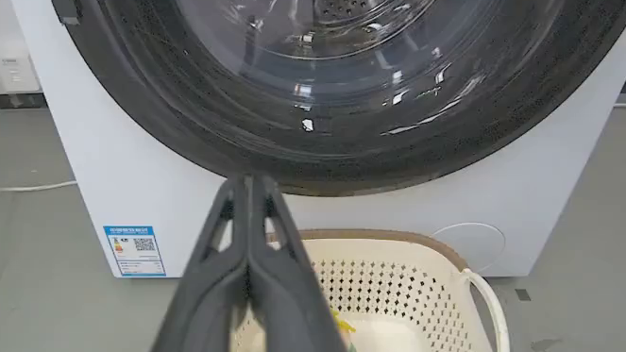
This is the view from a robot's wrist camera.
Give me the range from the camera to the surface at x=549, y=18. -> around 40.4 centimeters
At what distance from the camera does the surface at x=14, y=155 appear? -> around 95.1 centimeters
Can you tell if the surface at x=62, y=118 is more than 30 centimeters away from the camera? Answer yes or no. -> yes
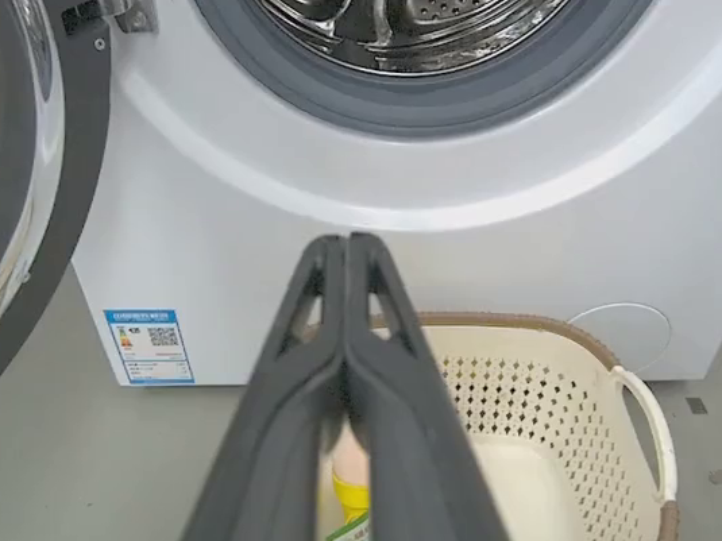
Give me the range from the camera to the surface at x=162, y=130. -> around 49.1 centimeters
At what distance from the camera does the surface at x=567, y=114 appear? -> around 49.5 centimeters
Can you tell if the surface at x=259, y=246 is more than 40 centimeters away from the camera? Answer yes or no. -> yes
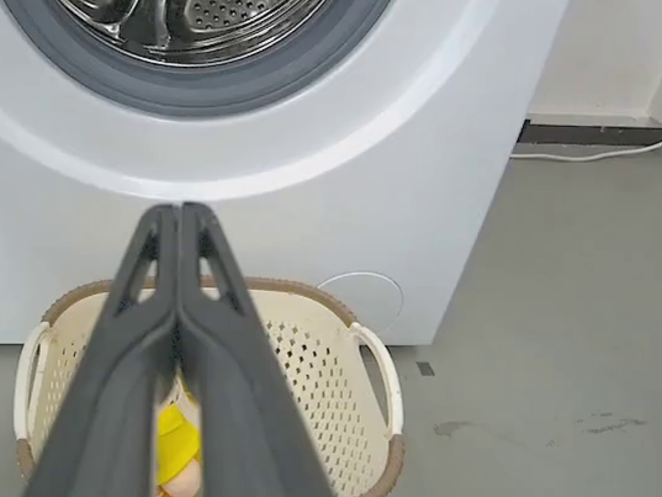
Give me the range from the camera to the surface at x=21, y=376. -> around 43.7 centimeters
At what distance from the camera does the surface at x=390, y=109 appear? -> around 55.6 centimeters
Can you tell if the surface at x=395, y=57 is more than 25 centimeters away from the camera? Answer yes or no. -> yes
